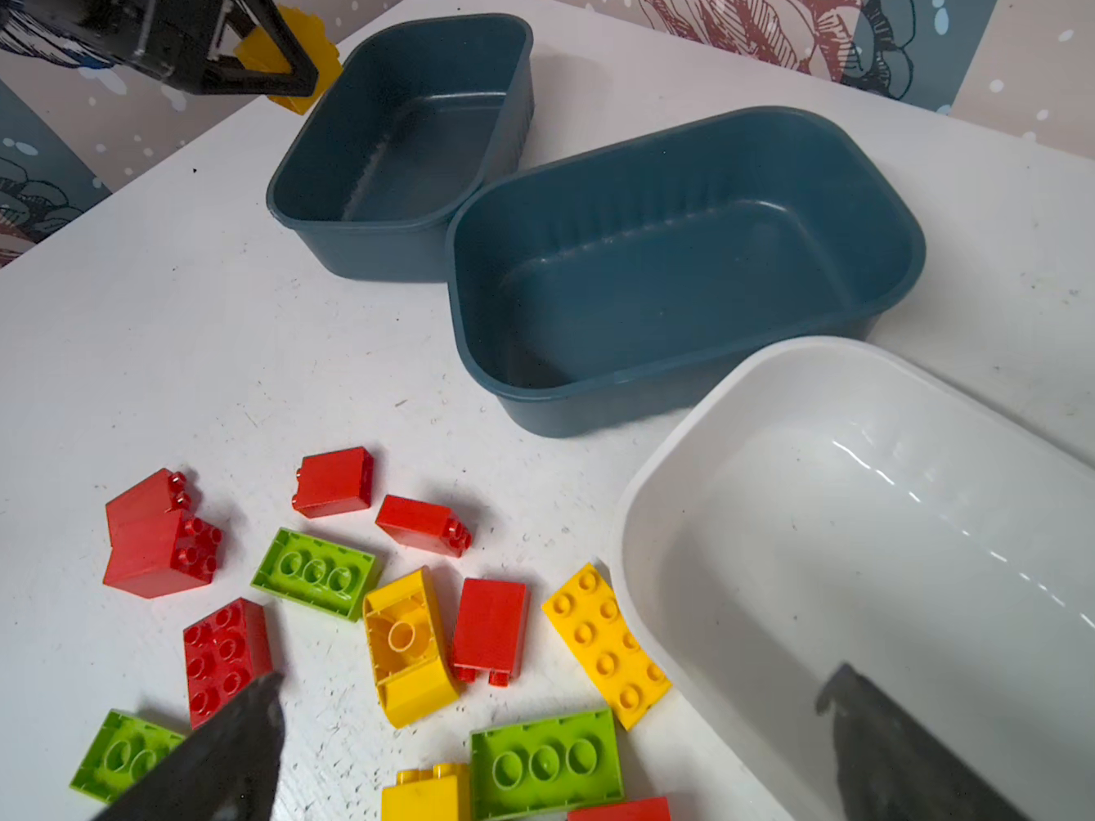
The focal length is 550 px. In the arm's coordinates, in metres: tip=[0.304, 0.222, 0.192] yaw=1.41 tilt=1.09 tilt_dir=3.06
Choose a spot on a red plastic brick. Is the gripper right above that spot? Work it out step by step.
Red plastic brick: pixel (493, 606)
Going straight down, the gripper lands at: (619, 758)
Error right in the picture ~ -0.056 m
Error up in the picture ~ 0.060 m
Picture right, in the arm's axes = (cos(yaw), sin(yaw)) = (cos(1.41), sin(1.41)) = (0.160, 0.987)
Picture up, in the arm's axes = (-sin(yaw), cos(yaw)) = (-0.987, 0.160)
Move = error right * picture right + error up * picture up = -0.056 * (0.160, 0.987) + 0.060 * (-0.987, 0.160) = (-0.068, -0.046) m
New position = tip + move = (0.304, 0.222) + (-0.068, -0.046) = (0.236, 0.176) m
Length of the move = sqrt((-0.068)**2 + (-0.046)**2) = 0.082 m
Lined up (within 0.02 m)? 0.082 >= 0.02, so no
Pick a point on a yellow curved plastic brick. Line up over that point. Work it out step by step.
Yellow curved plastic brick: pixel (581, 609)
Going straight down, the gripper lands at: (619, 758)
Error right in the picture ~ -0.014 m
Error up in the picture ~ 0.057 m
Picture right, in the arm's axes = (cos(yaw), sin(yaw)) = (cos(1.41), sin(1.41)) = (0.160, 0.987)
Picture up, in the arm's axes = (-sin(yaw), cos(yaw)) = (-0.987, 0.160)
Move = error right * picture right + error up * picture up = -0.014 * (0.160, 0.987) + 0.057 * (-0.987, 0.160) = (-0.058, -0.005) m
New position = tip + move = (0.304, 0.222) + (-0.058, -0.005) = (0.246, 0.217) m
Length of the move = sqrt((-0.058)**2 + (-0.005)**2) = 0.058 m
Lined up to begin with (within 0.02 m)? 0.058 >= 0.02, so no
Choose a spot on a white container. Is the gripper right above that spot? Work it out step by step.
White container: pixel (848, 521)
Going straight down, the gripper lands at: (619, 758)
Error right in the picture ~ 0.119 m
Error up in the picture ~ 0.091 m
Picture right, in the arm's axes = (cos(yaw), sin(yaw)) = (cos(1.41), sin(1.41)) = (0.160, 0.987)
Picture up, in the arm's axes = (-sin(yaw), cos(yaw)) = (-0.987, 0.160)
Move = error right * picture right + error up * picture up = 0.119 * (0.160, 0.987) + 0.091 * (-0.987, 0.160) = (-0.071, 0.132) m
New position = tip + move = (0.304, 0.222) + (-0.071, 0.132) = (0.233, 0.354) m
Length of the move = sqrt((-0.071)**2 + 0.132**2) = 0.150 m
Lined up (within 0.02 m)? 0.150 >= 0.02, so no
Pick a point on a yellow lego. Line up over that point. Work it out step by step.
Yellow lego: pixel (417, 688)
Going straight down, the gripper lands at: (619, 758)
Error right in the picture ~ -0.089 m
Error up in the picture ~ 0.026 m
Picture right, in the arm's axes = (cos(yaw), sin(yaw)) = (cos(1.41), sin(1.41)) = (0.160, 0.987)
Picture up, in the arm's axes = (-sin(yaw), cos(yaw)) = (-0.987, 0.160)
Move = error right * picture right + error up * picture up = -0.089 * (0.160, 0.987) + 0.026 * (-0.987, 0.160) = (-0.040, -0.084) m
New position = tip + move = (0.304, 0.222) + (-0.040, -0.084) = (0.264, 0.138) m
Length of the move = sqrt((-0.040)**2 + (-0.084)**2) = 0.093 m
Lined up to begin with (within 0.02 m)? 0.093 >= 0.02, so no
